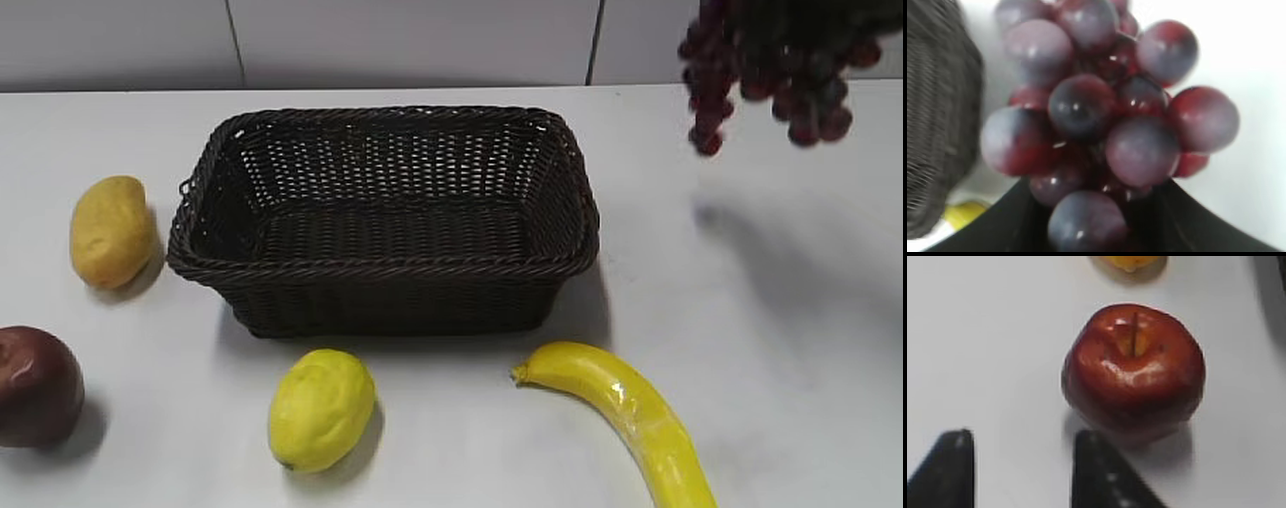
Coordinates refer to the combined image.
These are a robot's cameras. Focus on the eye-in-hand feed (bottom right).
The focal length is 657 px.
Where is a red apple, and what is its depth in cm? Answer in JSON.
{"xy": [1133, 373], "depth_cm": 32.0}
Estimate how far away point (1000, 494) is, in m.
0.347
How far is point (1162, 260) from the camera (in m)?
0.456
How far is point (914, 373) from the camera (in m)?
0.395
